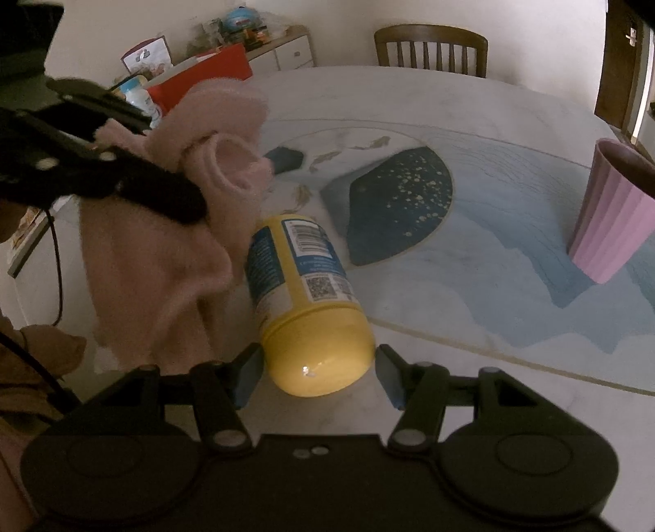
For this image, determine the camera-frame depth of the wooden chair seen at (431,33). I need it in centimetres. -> 84.2 centimetres
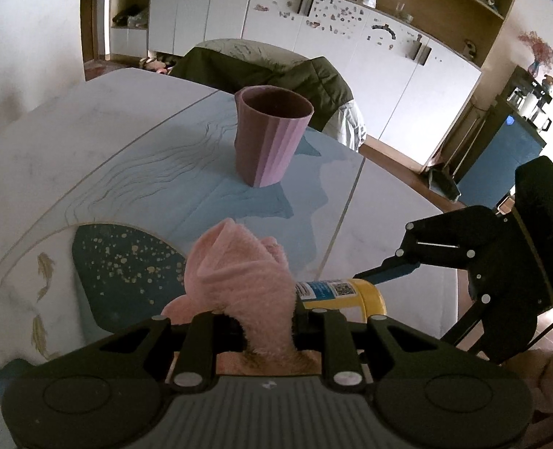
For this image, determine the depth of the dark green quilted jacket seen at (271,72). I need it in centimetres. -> 60.2 centimetres
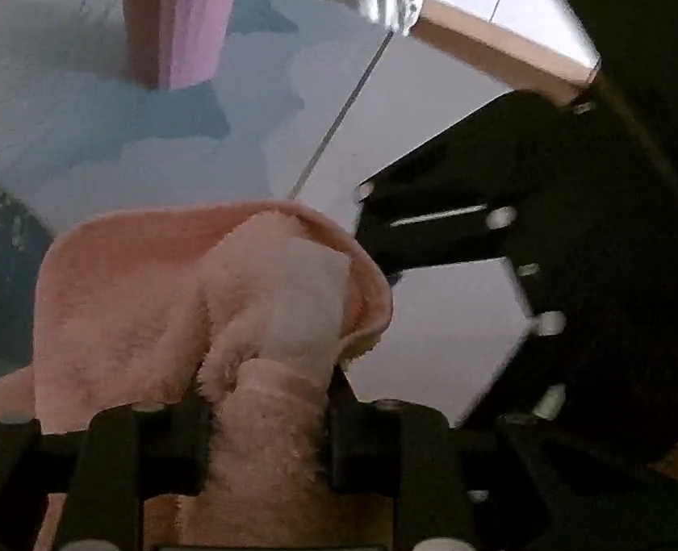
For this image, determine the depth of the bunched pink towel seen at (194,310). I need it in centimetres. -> 15.1 centimetres
